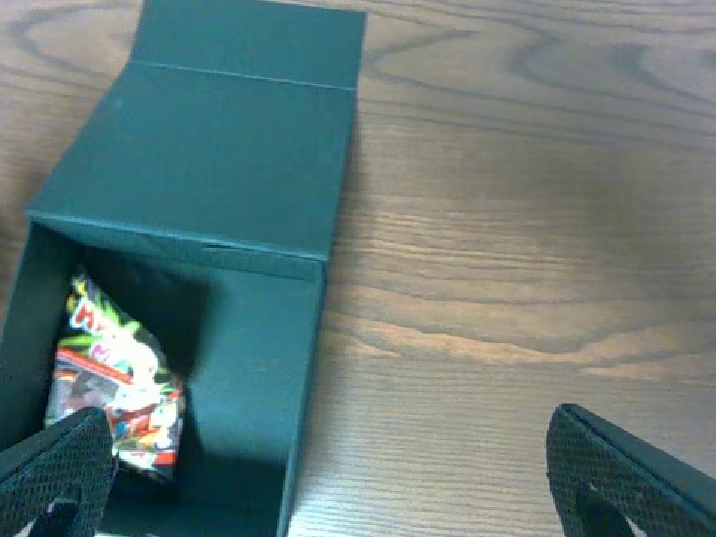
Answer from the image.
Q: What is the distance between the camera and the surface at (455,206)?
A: It's 40 cm away.
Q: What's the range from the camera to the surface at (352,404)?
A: Estimated at 37 cm.
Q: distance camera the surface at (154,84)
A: About 39 cm.
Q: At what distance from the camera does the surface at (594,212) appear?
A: Close to 41 cm.
